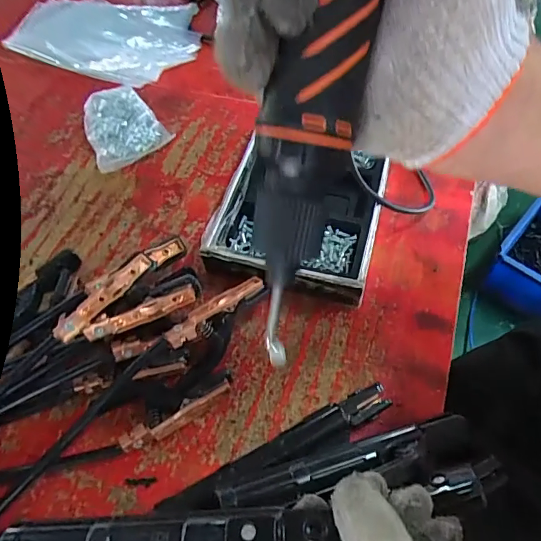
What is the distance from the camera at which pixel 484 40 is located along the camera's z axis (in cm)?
16.5

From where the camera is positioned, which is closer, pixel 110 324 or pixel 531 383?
pixel 110 324

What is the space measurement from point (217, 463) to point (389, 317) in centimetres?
20.0

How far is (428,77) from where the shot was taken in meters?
0.173

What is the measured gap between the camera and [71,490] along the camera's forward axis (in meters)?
0.356

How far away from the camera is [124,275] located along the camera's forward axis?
0.392m

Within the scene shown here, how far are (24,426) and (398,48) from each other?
1.306ft

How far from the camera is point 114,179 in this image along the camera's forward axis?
0.526 meters

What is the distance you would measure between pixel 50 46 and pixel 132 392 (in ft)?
1.766

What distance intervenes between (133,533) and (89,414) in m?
0.149

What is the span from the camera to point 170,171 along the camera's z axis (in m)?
0.530

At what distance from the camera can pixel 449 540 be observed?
0.235 metres

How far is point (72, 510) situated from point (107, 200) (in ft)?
1.028

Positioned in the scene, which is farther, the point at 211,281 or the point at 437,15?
the point at 211,281

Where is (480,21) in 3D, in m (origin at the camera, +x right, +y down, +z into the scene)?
(0.075, -0.089, 0.160)

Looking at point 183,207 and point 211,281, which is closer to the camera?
point 211,281

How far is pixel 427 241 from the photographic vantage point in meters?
0.466

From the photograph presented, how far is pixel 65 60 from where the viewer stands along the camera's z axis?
2.147 ft

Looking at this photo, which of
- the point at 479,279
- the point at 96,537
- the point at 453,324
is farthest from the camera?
the point at 479,279

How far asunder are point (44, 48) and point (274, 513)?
2.245ft

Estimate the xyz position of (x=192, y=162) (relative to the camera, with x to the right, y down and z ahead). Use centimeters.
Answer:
(-9.2, -12.8, 53.9)

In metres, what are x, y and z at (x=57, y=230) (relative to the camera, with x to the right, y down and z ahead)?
(-0.229, -0.043, 0.493)

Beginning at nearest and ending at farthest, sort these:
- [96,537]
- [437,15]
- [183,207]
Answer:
[437,15] → [96,537] → [183,207]
